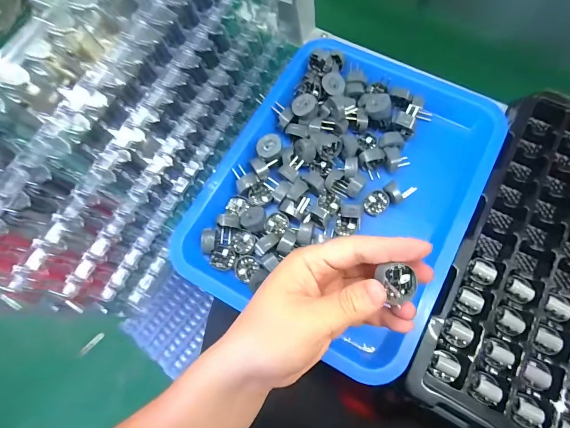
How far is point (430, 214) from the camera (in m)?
0.336
